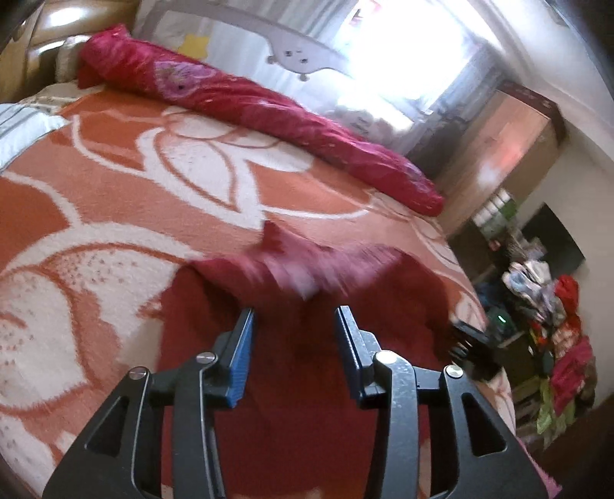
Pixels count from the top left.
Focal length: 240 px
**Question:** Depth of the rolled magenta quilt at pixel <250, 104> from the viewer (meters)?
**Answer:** 0.671 meters

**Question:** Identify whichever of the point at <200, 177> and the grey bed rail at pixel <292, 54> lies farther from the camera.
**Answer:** the grey bed rail at pixel <292, 54>

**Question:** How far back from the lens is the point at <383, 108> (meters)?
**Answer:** 1.213 meters

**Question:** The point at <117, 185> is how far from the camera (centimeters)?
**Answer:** 31.5 centimeters

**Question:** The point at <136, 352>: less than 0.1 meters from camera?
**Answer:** no

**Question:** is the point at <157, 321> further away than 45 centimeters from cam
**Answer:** no

